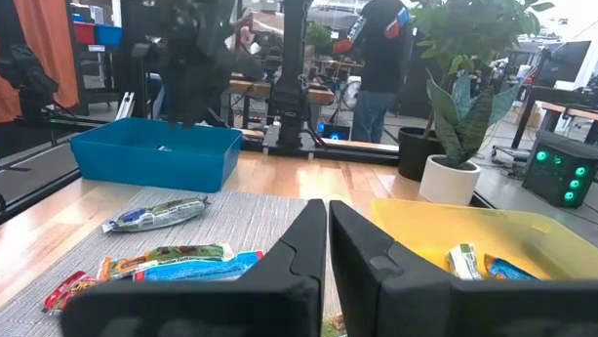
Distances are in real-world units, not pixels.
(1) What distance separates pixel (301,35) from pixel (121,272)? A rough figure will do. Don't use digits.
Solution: Fifty-four centimetres
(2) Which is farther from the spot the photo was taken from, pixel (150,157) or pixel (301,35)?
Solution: Pixel (301,35)
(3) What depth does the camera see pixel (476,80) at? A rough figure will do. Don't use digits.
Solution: Fifty-seven centimetres
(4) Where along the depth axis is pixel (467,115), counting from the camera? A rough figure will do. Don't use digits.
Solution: Fifty-four centimetres
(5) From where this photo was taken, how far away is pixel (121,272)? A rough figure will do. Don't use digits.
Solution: Thirty-one centimetres
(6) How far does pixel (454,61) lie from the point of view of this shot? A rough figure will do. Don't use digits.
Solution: Fifty-eight centimetres
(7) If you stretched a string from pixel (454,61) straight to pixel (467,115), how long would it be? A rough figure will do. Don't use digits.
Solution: Twelve centimetres
